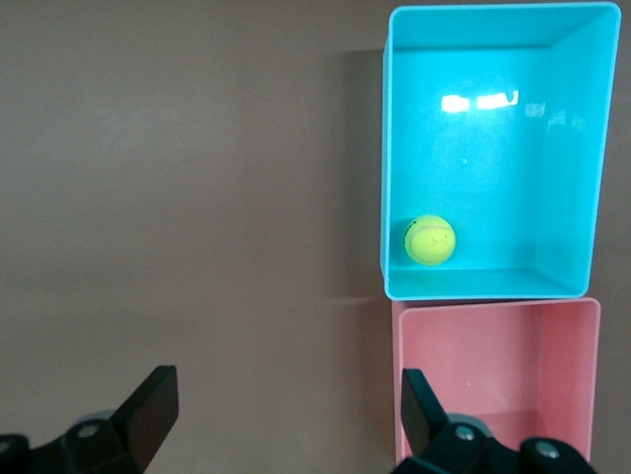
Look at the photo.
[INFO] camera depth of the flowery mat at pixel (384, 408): no flowery mat in this image
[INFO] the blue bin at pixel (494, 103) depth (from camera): 504 mm
